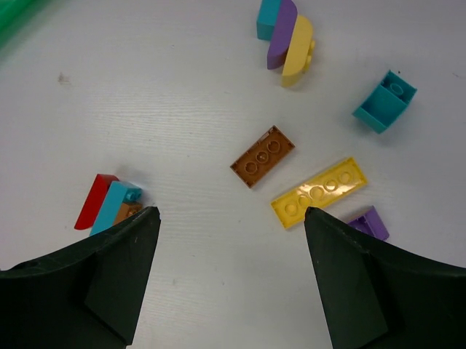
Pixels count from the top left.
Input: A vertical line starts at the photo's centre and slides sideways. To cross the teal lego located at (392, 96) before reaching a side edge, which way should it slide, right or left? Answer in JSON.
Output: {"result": "right"}
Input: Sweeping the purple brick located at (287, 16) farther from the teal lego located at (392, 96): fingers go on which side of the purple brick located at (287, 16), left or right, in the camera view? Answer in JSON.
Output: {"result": "right"}
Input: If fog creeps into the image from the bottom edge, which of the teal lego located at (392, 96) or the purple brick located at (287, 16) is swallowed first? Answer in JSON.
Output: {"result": "the teal lego"}
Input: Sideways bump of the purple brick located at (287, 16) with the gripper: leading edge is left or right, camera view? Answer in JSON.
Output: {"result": "right"}
